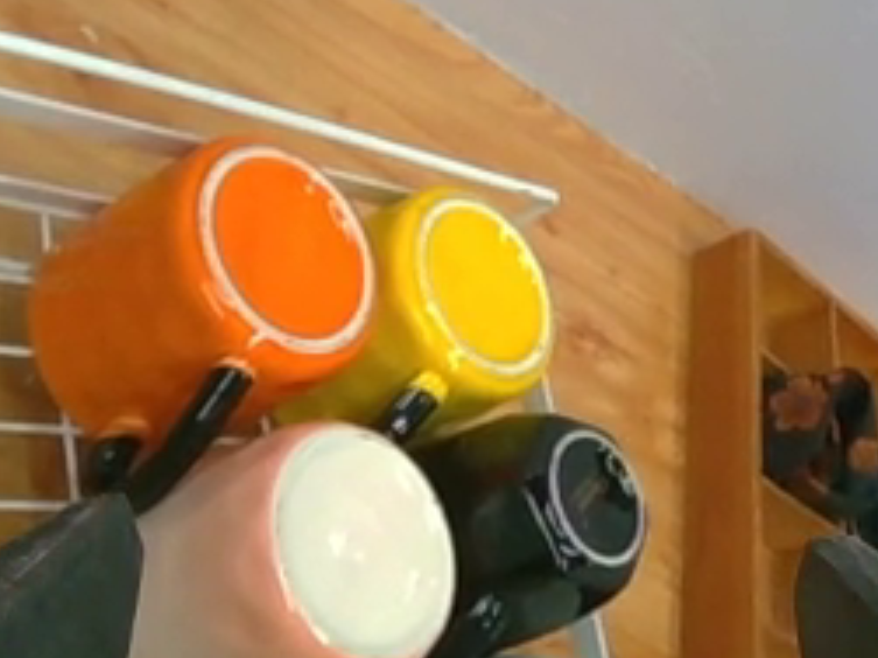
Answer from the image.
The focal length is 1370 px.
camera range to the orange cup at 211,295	40.1 centimeters
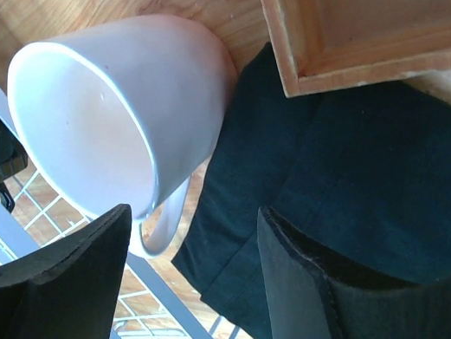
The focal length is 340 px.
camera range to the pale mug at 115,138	20.5 centimeters
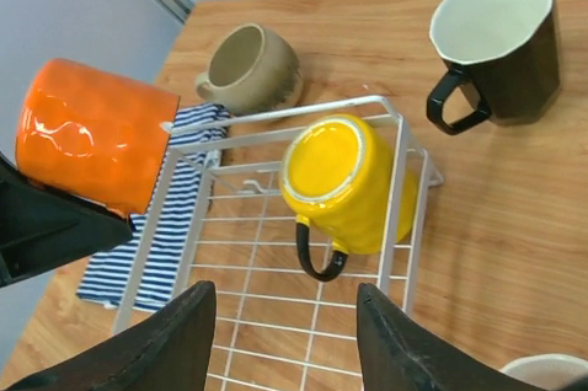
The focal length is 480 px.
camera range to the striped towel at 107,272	65.4 centimeters
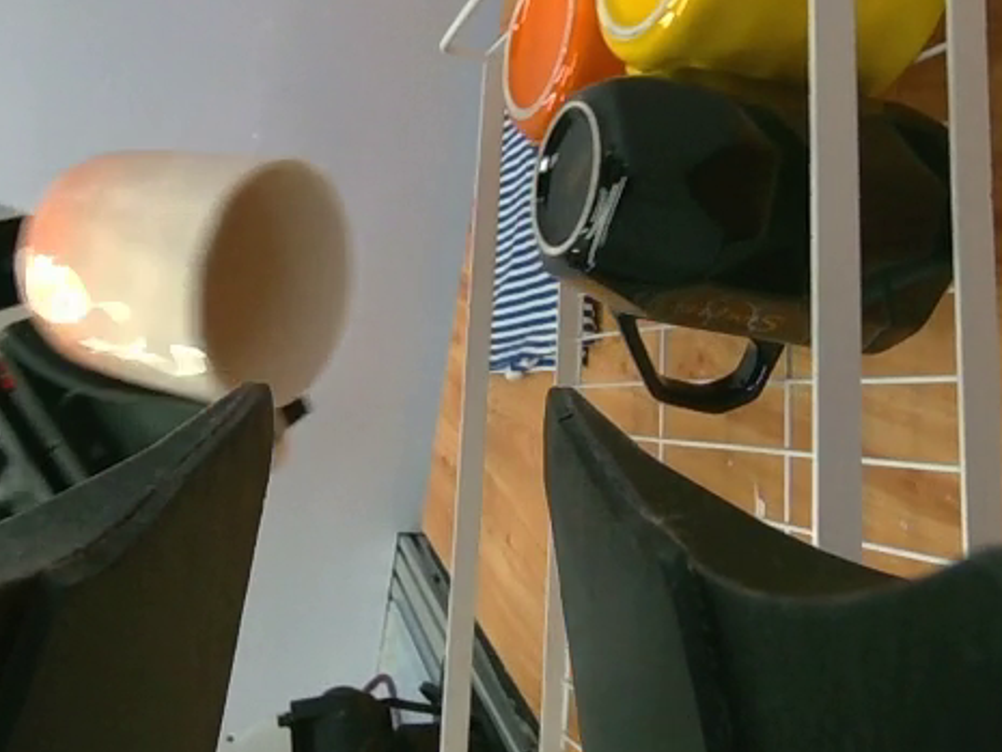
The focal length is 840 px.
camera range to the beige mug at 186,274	26.1 centimeters
